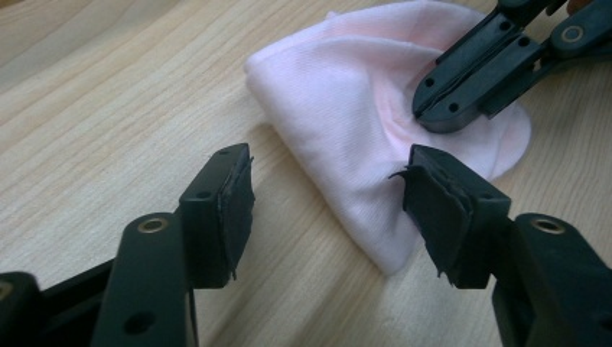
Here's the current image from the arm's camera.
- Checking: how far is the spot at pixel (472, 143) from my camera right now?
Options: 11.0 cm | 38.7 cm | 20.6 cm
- 11.0 cm
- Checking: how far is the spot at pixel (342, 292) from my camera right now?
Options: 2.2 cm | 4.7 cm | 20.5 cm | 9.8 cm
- 9.8 cm
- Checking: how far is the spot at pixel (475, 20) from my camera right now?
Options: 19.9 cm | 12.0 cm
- 12.0 cm
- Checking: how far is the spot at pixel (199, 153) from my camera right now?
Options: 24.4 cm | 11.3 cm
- 11.3 cm
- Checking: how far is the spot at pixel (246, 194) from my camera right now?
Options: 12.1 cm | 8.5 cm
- 8.5 cm
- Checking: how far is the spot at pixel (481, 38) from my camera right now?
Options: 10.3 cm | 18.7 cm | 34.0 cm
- 10.3 cm
